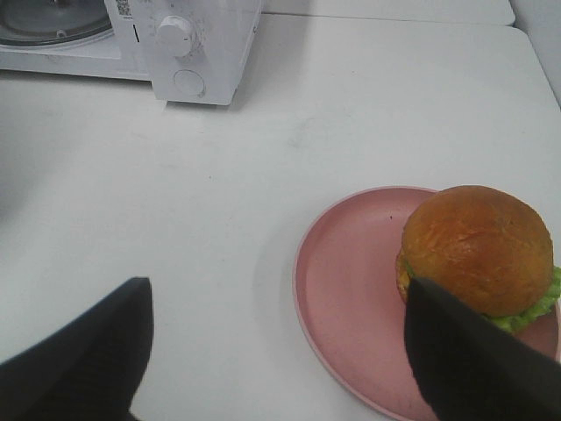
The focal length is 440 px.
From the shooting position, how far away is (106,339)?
0.289ft

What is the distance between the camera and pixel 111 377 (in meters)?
0.09

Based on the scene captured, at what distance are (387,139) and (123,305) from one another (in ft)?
1.48

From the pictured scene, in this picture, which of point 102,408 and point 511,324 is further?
point 511,324

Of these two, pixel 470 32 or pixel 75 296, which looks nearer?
pixel 75 296

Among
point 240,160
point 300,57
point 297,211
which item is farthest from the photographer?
point 300,57

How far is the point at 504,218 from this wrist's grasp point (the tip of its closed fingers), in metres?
0.23

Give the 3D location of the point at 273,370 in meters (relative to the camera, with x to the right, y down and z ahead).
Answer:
(-0.005, 0.138, 0.344)

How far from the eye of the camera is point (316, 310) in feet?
1.20

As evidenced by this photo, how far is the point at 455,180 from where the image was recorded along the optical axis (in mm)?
468

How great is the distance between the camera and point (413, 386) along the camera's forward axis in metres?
0.33

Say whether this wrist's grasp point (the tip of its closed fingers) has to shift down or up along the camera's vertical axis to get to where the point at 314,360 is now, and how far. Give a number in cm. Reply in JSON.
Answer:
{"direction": "down", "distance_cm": 10.1}

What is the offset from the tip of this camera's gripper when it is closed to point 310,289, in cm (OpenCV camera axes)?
(2.6, 5.2, 25.7)

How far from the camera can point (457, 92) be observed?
0.56 m

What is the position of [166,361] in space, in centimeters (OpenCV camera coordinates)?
(-9.1, 13.4, 35.1)

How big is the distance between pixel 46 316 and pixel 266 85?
0.36 m

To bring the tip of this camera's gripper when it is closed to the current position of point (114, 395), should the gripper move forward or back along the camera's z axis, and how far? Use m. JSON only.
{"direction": "back", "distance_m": 0.027}

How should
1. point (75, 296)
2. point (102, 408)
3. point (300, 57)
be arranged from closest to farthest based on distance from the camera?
point (102, 408) < point (75, 296) < point (300, 57)

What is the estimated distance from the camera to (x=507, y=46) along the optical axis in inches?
24.88

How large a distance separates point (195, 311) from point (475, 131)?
0.38m

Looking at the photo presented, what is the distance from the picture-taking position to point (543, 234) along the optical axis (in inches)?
11.79

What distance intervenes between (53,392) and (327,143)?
456mm

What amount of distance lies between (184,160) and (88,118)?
14.5cm

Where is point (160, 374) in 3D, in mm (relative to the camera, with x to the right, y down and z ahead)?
(-93, 142, 344)

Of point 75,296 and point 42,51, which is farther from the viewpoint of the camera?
point 42,51

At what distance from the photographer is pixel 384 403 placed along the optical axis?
0.32 m

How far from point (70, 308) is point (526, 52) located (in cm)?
65.2
